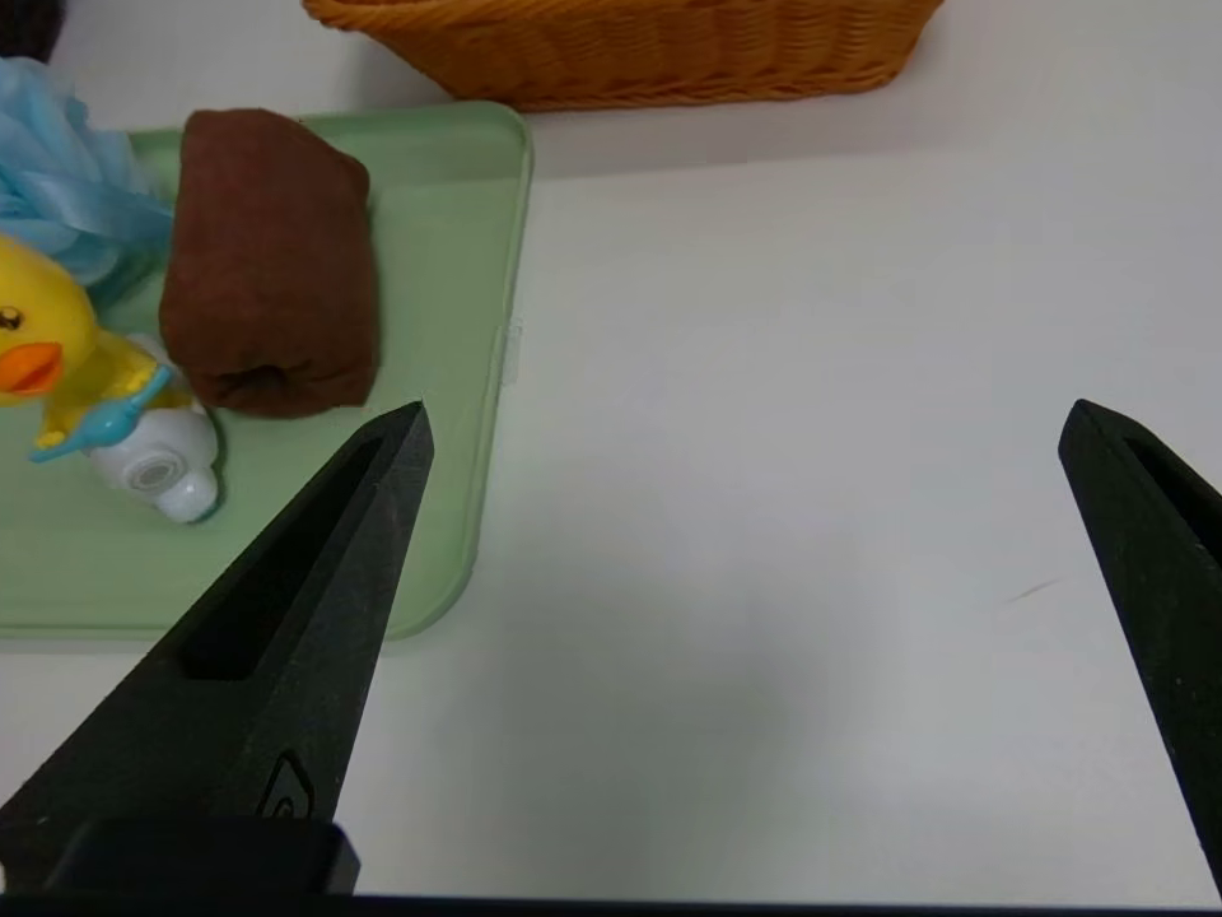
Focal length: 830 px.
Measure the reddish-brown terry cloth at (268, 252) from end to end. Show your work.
Actual span ≈ 12.5 cm
Edges: (268, 112), (268, 415)
Span in the image = 415 - 112 = 303 px
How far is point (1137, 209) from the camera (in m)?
0.346
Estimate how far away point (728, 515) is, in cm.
30.7
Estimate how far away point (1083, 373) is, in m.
0.315
